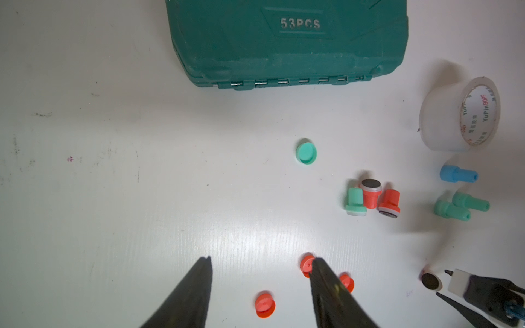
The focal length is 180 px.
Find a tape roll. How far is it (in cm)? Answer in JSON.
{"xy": [460, 107], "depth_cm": 24.6}
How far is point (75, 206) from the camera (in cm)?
17.7
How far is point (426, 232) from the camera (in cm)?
31.8
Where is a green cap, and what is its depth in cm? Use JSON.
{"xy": [356, 210], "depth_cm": 24.5}
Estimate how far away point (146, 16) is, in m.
0.18
